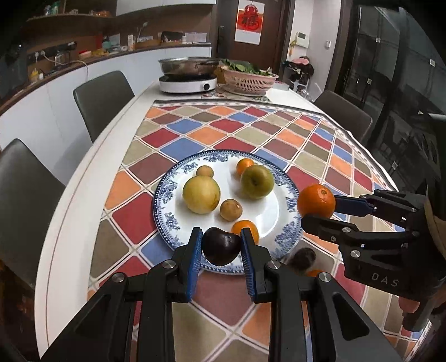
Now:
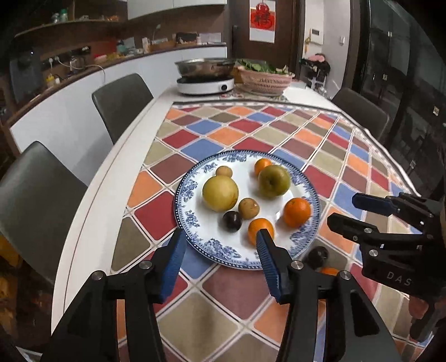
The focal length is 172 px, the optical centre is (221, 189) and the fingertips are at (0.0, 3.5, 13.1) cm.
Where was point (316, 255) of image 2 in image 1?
[302, 256]
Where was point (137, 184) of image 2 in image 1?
[114, 185]
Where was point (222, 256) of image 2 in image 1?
[205, 260]
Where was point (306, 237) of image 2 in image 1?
[292, 239]
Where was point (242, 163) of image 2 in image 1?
[223, 163]
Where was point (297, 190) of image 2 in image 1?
[281, 190]
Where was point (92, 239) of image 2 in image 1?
[71, 243]
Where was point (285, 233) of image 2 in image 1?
[270, 235]
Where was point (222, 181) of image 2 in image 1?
[203, 181]
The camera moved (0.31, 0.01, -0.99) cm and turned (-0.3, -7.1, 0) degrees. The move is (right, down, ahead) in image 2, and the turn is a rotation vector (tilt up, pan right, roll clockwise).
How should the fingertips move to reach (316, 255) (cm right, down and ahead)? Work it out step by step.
Same point in image 1: (302, 256)
Lens distortion: too large to triangulate
Estimated depth ~ 16.8 cm
Right of the camera ~ 11.1 cm
Down from the camera ~ 7.7 cm
From the fingertips = (right, down, depth) - fingertips = (11.1, 7.7, 16.8) - (0.0, 3.5, 13.1) = (11.1, 4.2, 3.7) cm
Between the fingers? no
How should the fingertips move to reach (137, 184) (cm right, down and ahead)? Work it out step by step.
Same point in image 1: (114, 185)
Lens distortion: too large to triangulate
Estimated depth ~ 28.1 cm
Right of the camera ~ -15.1 cm
Down from the camera ~ -0.8 cm
From the fingertips = (right, down, depth) - fingertips = (-15.1, -0.8, 28.1) - (0.0, 3.5, 13.1) = (-15.1, -4.3, 15.0) cm
Between the fingers? no
